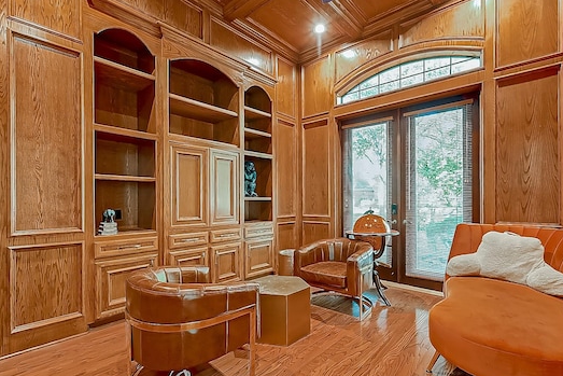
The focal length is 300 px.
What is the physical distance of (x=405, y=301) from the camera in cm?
349

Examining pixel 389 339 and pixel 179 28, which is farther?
pixel 179 28

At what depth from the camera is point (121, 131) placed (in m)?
3.11

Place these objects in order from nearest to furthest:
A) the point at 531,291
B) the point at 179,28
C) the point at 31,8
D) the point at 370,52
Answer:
the point at 531,291 → the point at 31,8 → the point at 179,28 → the point at 370,52

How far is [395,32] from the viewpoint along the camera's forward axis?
4.15 m

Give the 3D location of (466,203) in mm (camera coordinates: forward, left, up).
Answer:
(3564, -2223, -187)

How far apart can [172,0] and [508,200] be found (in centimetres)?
437

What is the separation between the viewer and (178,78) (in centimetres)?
405

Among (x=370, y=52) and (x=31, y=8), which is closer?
(x=31, y=8)

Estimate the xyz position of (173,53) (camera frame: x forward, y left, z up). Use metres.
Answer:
(3.53, 1.21, 1.51)

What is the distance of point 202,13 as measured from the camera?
3.94m

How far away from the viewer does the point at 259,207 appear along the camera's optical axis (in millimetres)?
4918

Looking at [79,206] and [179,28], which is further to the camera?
[179,28]

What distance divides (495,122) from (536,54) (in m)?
0.71

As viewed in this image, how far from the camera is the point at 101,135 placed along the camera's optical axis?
3.23 metres

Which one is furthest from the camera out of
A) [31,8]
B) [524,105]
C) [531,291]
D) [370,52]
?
[370,52]

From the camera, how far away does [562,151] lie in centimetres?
286

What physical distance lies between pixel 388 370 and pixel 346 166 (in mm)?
3172

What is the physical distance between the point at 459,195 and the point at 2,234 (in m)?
4.53

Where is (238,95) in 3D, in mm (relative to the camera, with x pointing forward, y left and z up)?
(4234, 583, 1260)

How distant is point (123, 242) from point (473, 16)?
15.0ft

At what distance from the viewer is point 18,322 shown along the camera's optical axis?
7.98 feet

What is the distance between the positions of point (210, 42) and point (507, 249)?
403cm
